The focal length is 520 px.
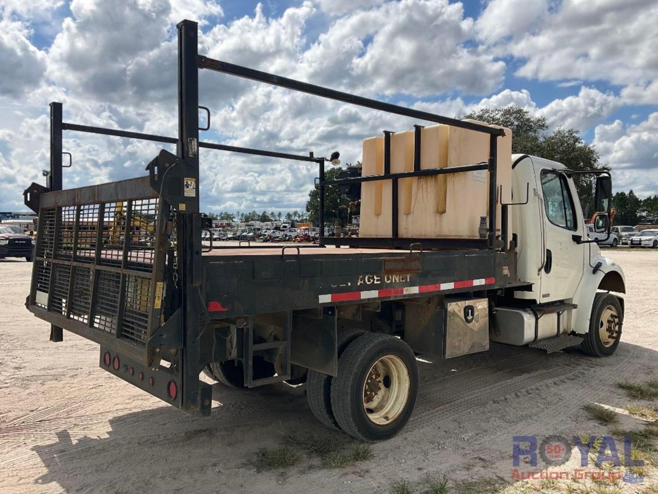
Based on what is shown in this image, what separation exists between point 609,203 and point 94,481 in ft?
19.2

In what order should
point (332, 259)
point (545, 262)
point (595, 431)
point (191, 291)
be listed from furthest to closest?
point (545, 262), point (595, 431), point (332, 259), point (191, 291)

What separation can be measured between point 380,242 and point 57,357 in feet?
14.2

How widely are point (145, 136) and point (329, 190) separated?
2.92m

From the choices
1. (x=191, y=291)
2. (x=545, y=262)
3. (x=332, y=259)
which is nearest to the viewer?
(x=191, y=291)

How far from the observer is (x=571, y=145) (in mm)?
31578

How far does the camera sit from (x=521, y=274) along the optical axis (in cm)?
589

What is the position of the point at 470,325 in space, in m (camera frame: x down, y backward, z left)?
(0.74, -4.93, -1.35)

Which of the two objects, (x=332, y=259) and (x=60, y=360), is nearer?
(x=332, y=259)

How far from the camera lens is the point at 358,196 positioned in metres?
6.92

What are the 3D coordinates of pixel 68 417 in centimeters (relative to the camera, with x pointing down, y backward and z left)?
(152, -460, 232)

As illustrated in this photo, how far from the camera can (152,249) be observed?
320 centimetres

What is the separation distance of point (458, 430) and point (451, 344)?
740 millimetres

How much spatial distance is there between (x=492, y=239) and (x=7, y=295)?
11.1 metres

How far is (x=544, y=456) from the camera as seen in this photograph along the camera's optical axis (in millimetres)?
3949

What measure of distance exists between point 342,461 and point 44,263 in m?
2.96

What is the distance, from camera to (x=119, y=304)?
3424 millimetres

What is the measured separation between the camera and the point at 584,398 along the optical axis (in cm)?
535

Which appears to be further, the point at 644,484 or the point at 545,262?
the point at 545,262

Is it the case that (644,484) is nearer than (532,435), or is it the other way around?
(644,484)

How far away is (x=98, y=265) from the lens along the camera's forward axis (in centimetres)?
366

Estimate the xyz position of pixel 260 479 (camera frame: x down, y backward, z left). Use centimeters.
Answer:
(159, -354, 47)

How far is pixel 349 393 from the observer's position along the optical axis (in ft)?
13.1
